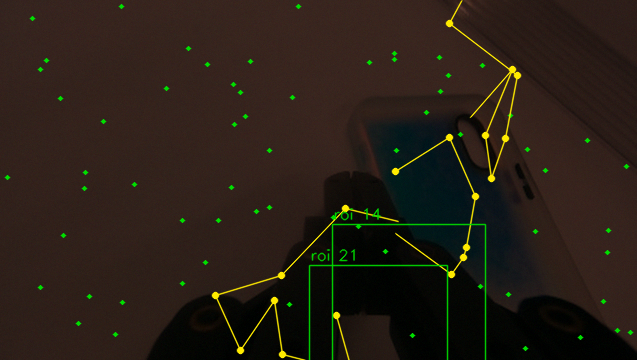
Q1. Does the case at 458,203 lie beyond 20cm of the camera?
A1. no

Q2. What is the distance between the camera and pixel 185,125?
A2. 11.4cm

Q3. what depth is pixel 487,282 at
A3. 11.0cm

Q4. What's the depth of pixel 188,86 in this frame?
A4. 12.1cm

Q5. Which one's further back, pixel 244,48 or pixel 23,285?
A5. pixel 244,48

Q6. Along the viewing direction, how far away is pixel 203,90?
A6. 12.2cm

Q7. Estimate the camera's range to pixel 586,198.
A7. 15.6cm

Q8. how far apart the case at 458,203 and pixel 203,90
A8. 11.0cm

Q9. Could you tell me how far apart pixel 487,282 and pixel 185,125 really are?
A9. 11.8cm

